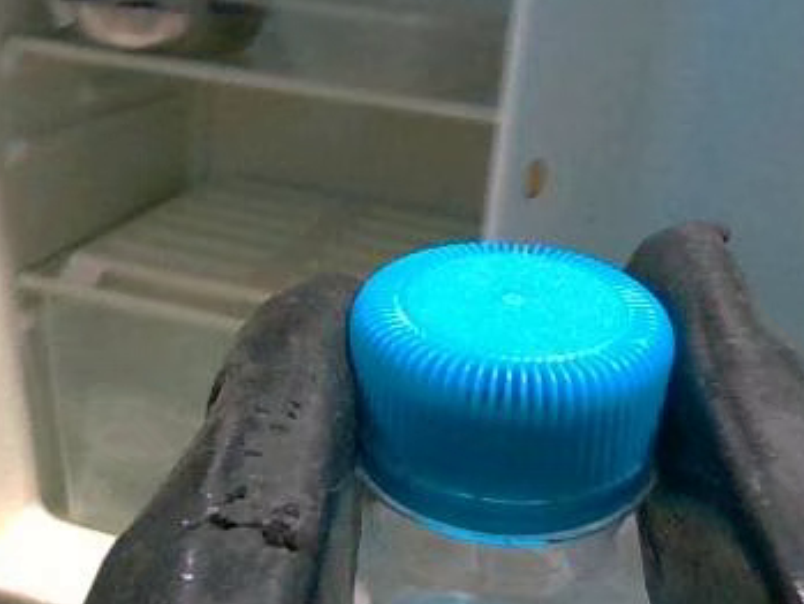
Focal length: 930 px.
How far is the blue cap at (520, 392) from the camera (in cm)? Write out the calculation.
Physical size ≈ 2.6 cm
Opposite edges: (354, 372), (660, 410)
Size in pixels = sqrt((660 - 354)^2 + (410 - 372)^2) = 308 px
Depth = focal length * physical size / size in pixels = 930 * 2.6 / 308 = 7.9 cm
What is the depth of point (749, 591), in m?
0.062
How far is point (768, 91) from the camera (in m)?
0.351
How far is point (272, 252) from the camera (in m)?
0.753
